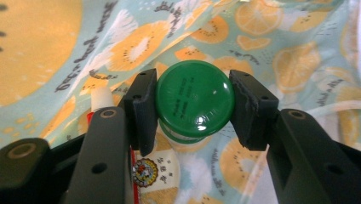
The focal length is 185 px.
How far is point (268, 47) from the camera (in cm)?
18.5
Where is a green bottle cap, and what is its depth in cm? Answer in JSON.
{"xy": [194, 99], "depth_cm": 9.7}
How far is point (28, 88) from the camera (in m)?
0.16
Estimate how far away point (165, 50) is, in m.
0.18
